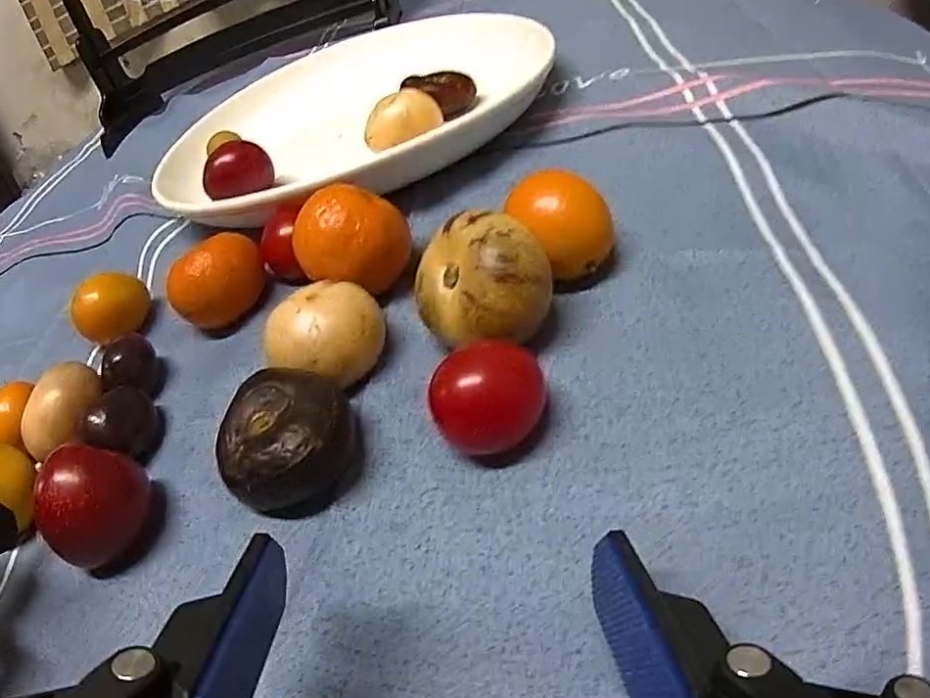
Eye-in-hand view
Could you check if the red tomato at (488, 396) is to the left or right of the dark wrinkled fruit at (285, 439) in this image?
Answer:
right
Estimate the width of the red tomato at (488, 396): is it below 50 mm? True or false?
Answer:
true
